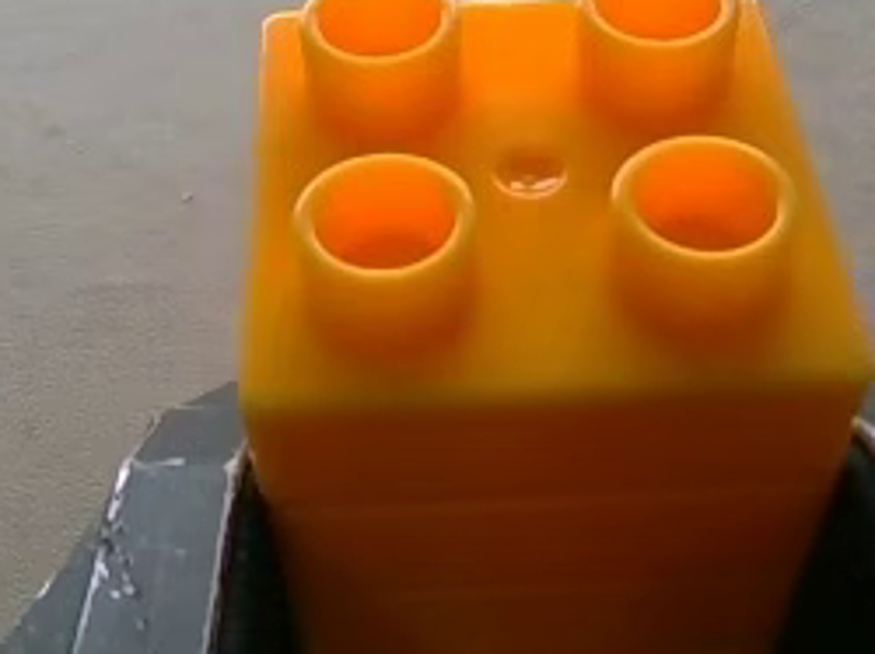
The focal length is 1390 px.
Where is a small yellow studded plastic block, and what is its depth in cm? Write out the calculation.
Position in the image: (558, 358)
Edge pixels: (244, 356), (862, 324)
Apparent size = √((862 − 244)² + (356 − 324)²) = 619 px
True size ≈ 3.3 cm
Depth = focal length × true size / apparent size = 1390 × 3.3 / 619 = 7.4 cm
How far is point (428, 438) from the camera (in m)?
0.073
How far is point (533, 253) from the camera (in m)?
0.077
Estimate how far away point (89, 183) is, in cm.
14.7
